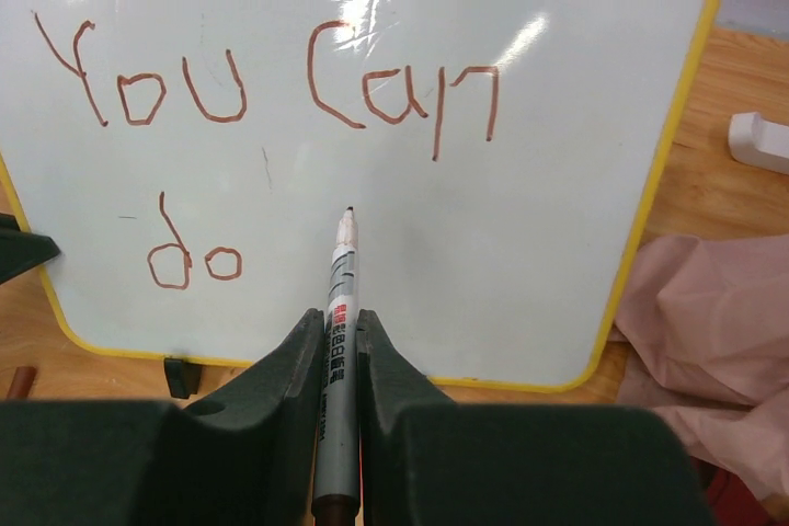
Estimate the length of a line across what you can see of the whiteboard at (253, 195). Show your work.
Physical size ≈ 34.7 cm
Edge pixels: (11, 195), (651, 195)
Apparent size = 651 - 11 = 640 px
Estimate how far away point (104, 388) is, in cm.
34.6
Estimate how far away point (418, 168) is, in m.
0.237
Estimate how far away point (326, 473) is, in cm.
9.0
